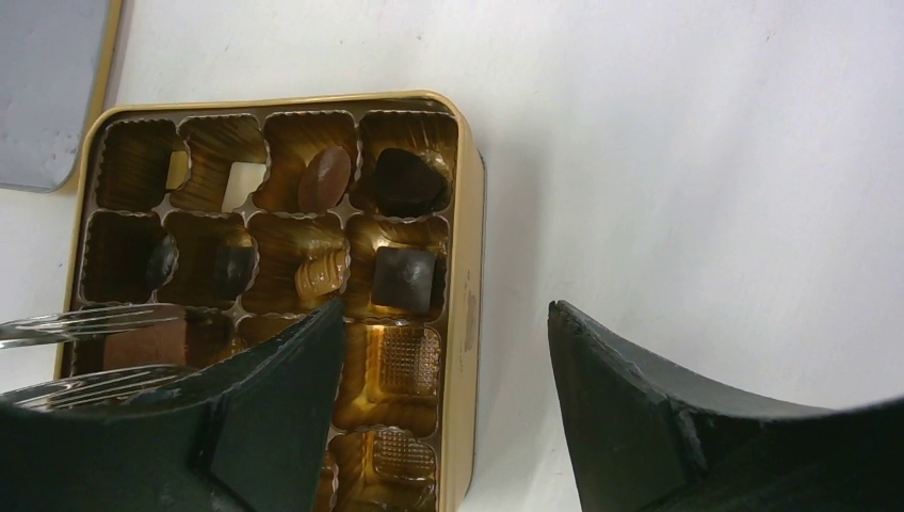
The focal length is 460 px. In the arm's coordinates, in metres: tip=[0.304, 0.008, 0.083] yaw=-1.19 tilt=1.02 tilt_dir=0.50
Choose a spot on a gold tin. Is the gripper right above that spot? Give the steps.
Gold tin: pixel (400, 452)
Going straight down, the gripper lands at: (454, 310)
Gap right in the image ≈ -0.037 m
Gap up in the image ≈ -0.067 m
Image right, in the arm's axes = (cos(yaw), sin(yaw)) = (cos(-1.19), sin(-1.19)) = (0.372, -0.928)
Image up, in the arm's axes = (-sin(yaw), cos(yaw)) = (0.928, 0.372)
Move = gap right · image right + gap up · image up = -0.037 · (0.372, -0.928) + (-0.067) · (0.928, 0.372) = (-0.076, 0.009) m
Goal = tip + move = (0.304, 0.008) + (-0.076, 0.009) = (0.228, 0.017) m
Distance to move = √((-0.076)² + 0.009²) = 0.077 m
Lined up (within 0.02 m)? 0.077 ≥ 0.02, so no
